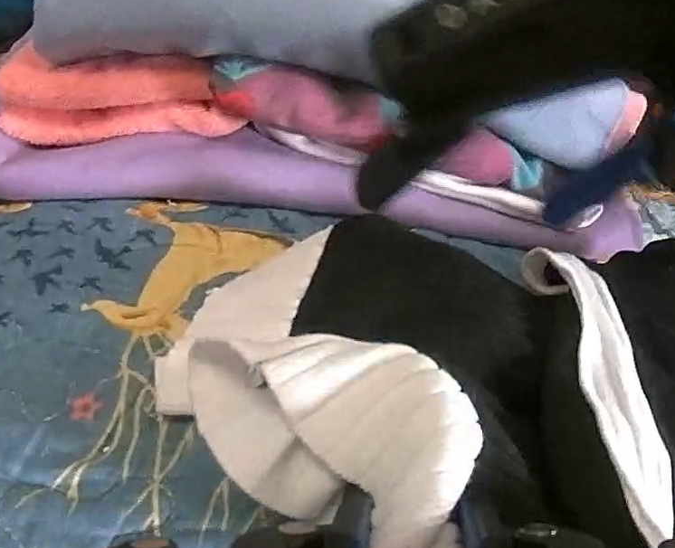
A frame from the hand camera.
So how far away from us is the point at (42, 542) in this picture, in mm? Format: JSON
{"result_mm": 171}
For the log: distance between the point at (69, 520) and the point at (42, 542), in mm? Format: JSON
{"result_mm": 11}
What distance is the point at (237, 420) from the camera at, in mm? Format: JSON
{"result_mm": 165}
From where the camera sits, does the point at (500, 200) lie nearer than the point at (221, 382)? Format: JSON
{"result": false}
